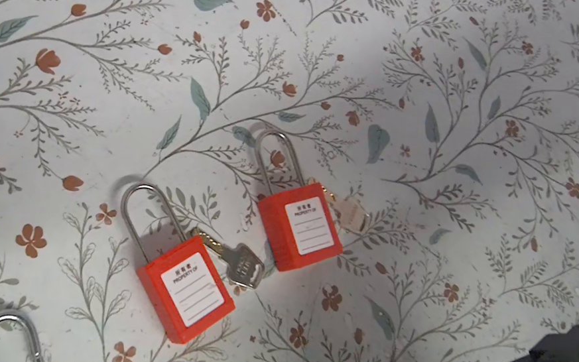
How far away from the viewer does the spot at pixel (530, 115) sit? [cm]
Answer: 49.2 cm
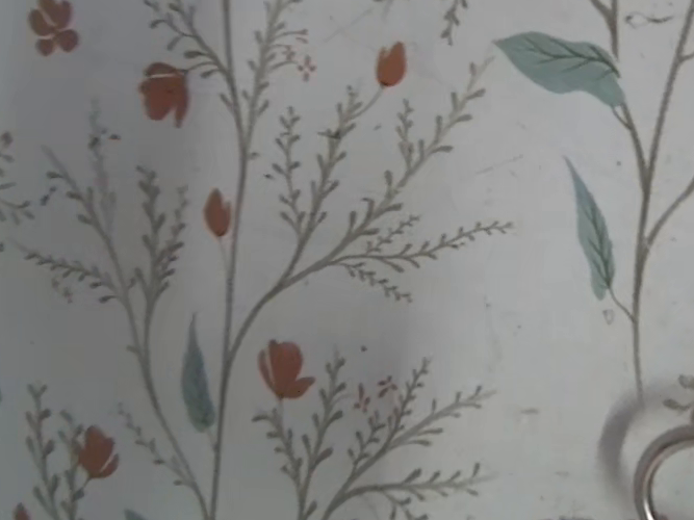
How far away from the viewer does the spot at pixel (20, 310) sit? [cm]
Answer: 23.2 cm
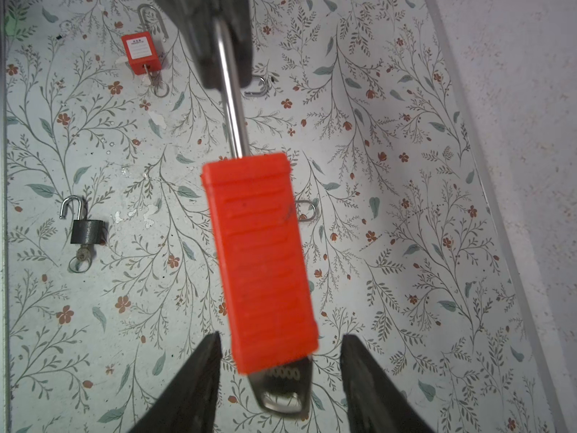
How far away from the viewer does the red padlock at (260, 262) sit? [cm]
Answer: 5.4 cm
